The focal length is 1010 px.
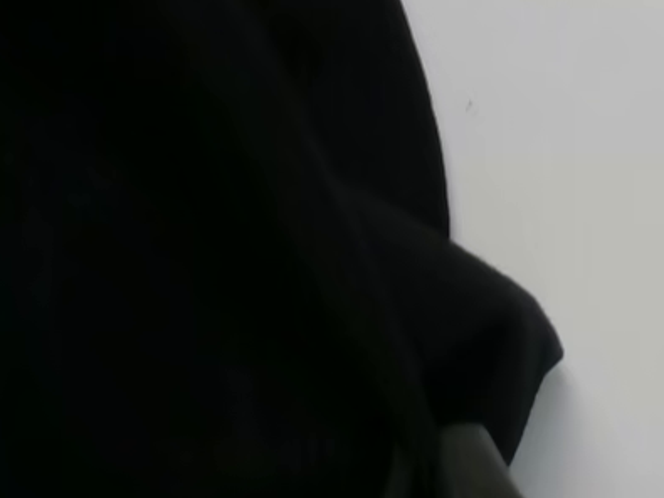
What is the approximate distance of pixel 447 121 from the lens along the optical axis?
0.220 meters

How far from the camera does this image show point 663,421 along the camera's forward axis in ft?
0.765

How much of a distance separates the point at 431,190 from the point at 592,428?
2.57 inches

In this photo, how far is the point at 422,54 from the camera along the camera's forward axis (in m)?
0.218

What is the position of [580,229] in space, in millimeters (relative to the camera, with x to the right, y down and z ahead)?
(57, -4, 229)

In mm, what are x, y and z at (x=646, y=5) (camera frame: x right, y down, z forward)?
(74, -57, 235)

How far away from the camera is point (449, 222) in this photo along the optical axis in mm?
218

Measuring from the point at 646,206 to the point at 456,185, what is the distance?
1.93 inches

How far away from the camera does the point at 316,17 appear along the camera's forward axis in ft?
0.693

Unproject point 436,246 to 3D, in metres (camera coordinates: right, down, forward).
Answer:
(0.022, 0.000, 0.208)

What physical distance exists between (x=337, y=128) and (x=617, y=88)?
0.229 feet

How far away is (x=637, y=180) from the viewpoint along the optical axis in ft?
0.768

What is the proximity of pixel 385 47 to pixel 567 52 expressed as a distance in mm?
45

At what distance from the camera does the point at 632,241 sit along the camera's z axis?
9.19 inches

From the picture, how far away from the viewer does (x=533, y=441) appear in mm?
223

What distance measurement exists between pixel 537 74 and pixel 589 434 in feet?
0.268

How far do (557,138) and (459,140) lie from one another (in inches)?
0.96

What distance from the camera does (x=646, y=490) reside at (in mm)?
231
